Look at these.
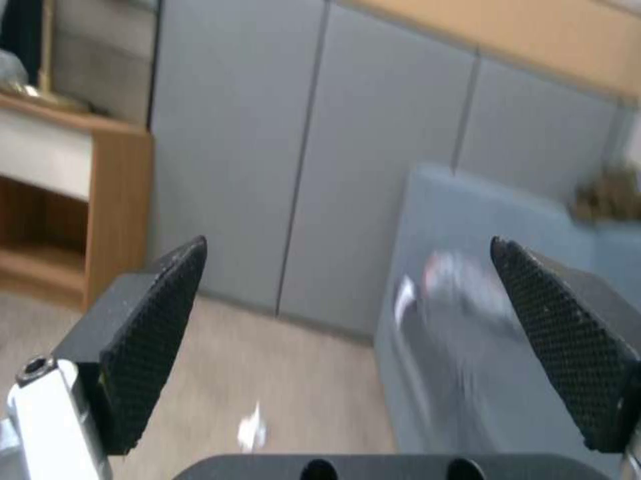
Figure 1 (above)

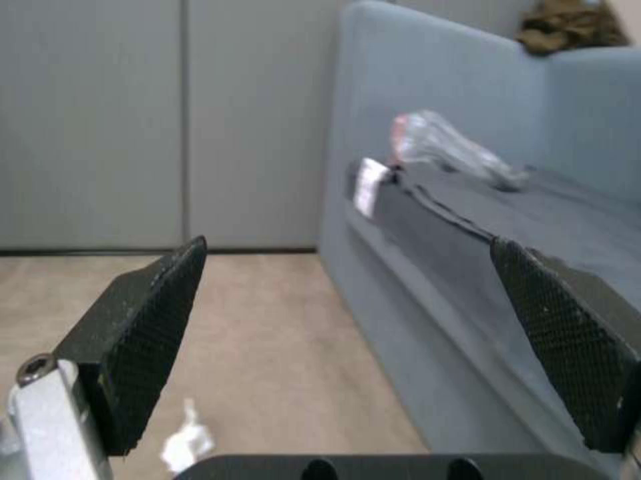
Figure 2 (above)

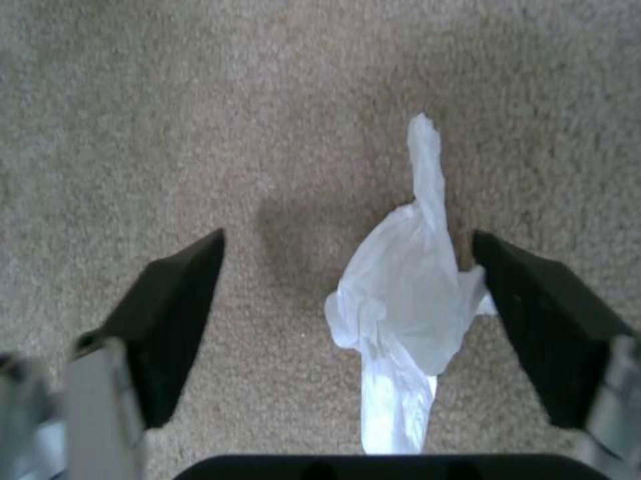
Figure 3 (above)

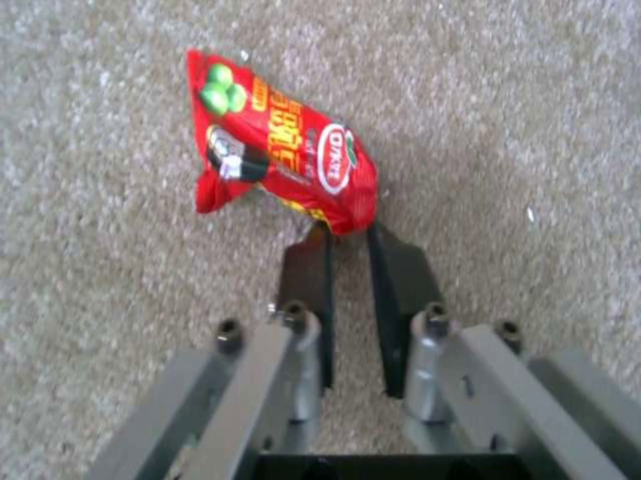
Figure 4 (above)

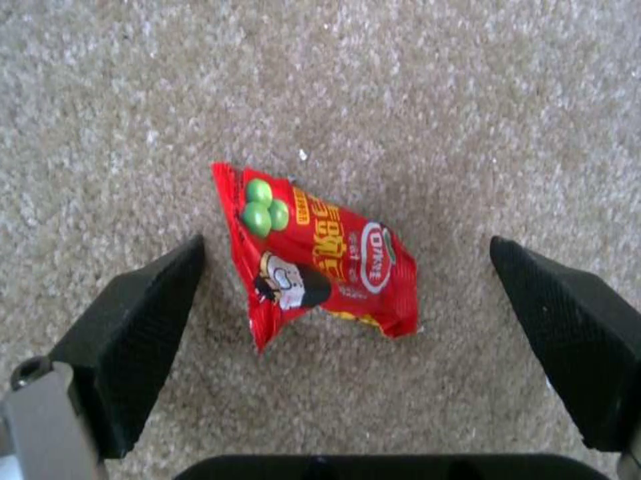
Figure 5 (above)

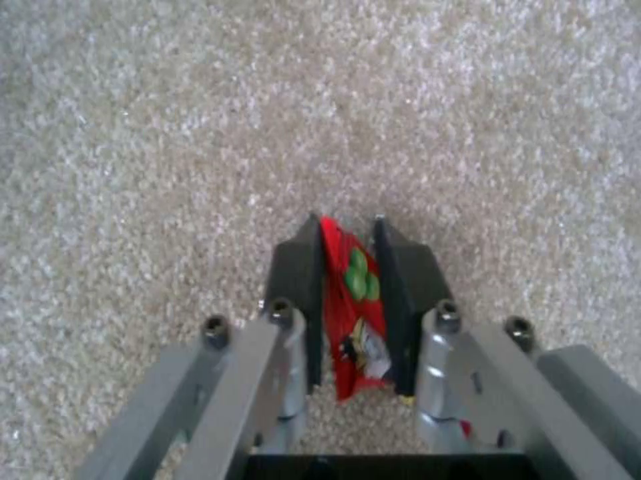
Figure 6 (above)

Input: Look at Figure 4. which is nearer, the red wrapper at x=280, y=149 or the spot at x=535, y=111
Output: the red wrapper at x=280, y=149
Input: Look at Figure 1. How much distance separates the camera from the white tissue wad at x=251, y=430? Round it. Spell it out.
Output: eighty-one centimetres
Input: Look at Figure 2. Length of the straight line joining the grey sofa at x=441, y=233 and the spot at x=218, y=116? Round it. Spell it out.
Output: sixty-nine centimetres
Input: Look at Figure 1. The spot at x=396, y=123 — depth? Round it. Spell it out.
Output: one hundred twenty-six centimetres
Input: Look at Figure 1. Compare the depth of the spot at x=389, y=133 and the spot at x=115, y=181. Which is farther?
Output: the spot at x=389, y=133
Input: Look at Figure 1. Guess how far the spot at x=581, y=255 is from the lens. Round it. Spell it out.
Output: one hundred thirteen centimetres
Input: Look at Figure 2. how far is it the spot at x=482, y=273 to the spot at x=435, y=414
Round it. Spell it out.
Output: twenty-one centimetres
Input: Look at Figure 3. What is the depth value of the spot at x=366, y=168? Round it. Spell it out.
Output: fourteen centimetres
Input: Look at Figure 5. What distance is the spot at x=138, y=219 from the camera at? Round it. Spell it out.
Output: eleven centimetres
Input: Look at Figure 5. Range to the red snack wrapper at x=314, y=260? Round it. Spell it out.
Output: eleven centimetres
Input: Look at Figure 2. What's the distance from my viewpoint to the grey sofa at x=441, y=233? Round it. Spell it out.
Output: fifty-two centimetres
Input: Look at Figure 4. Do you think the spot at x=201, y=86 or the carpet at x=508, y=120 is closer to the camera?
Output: the spot at x=201, y=86
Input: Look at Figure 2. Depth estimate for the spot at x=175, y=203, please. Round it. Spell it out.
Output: ninety-six centimetres
